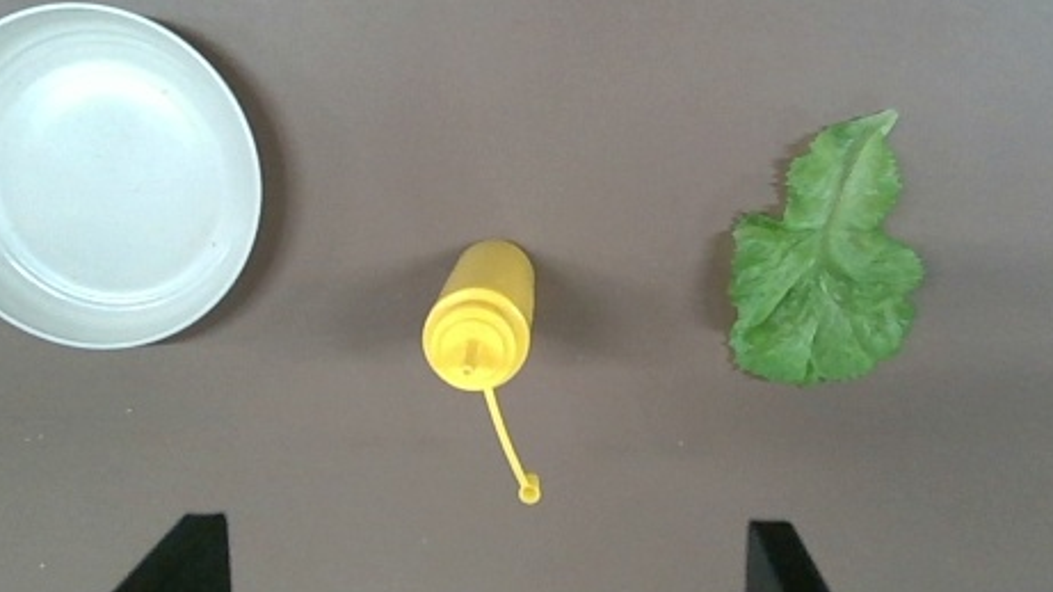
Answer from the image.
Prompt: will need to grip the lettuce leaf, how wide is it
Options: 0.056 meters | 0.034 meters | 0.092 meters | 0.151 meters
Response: 0.092 meters

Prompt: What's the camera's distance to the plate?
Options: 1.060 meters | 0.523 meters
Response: 0.523 meters

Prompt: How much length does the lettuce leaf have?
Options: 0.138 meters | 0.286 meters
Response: 0.138 meters

